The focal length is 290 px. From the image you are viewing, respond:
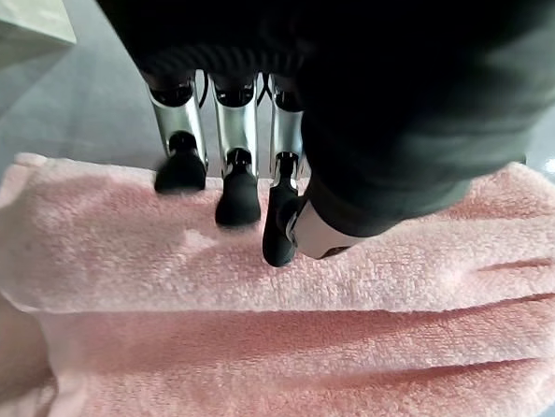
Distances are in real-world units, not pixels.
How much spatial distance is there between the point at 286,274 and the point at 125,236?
0.07m

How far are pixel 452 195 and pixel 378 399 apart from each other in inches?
6.62

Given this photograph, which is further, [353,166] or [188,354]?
[188,354]

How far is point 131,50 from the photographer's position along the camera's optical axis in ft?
0.25

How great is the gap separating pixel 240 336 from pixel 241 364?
0.02 m

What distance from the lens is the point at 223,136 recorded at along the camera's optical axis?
149 millimetres

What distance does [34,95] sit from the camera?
17.4cm

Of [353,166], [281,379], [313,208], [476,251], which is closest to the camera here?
[353,166]

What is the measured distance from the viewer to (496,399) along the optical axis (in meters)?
0.16

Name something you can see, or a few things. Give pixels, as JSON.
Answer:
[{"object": "towel", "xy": [256, 342]}]

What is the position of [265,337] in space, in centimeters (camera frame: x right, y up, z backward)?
(-0.8, -8.4, -18.5)

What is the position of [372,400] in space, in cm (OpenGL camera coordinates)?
(6.0, -12.1, -17.5)

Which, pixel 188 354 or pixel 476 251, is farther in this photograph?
pixel 188 354

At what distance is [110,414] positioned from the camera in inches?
7.71

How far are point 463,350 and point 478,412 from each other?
0.138 feet

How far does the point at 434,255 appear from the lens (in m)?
0.13

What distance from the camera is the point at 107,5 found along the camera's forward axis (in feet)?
0.21

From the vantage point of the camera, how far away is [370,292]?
13.3cm
